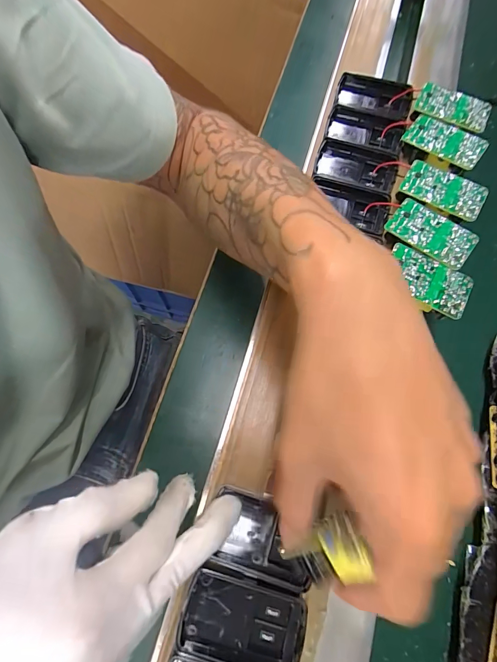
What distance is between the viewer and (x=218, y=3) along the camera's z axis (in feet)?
1.900

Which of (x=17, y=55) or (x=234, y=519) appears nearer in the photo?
(x=17, y=55)

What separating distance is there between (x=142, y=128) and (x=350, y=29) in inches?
12.18

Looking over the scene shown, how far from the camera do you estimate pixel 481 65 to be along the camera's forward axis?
430 mm

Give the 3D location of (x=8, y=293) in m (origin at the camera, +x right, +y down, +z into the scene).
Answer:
(-0.152, -0.024, 0.227)

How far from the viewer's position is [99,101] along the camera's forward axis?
0.645ft

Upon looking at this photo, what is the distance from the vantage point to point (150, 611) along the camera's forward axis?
16.9 centimetres

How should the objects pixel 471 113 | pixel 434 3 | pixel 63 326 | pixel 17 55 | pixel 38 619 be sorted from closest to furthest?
pixel 38 619, pixel 17 55, pixel 63 326, pixel 471 113, pixel 434 3

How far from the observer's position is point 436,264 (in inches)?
10.05

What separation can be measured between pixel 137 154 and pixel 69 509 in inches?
8.05

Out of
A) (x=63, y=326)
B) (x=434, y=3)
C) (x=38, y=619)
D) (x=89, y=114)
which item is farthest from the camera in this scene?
(x=434, y=3)

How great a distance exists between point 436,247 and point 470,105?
0.151m

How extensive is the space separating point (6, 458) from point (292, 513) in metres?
0.286

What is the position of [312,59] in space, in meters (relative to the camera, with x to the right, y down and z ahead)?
(0.087, -0.360, 0.471)

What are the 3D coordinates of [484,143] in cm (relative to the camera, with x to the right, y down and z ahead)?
(19.8, -15.6, 29.0)

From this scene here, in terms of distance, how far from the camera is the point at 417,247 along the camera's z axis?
0.260 metres

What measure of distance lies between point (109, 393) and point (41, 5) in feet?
1.048

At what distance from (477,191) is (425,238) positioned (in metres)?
0.064

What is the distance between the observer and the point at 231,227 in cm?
21.8

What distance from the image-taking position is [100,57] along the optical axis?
0.194 m

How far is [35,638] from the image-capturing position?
13.8 centimetres

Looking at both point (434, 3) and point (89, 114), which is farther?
point (434, 3)
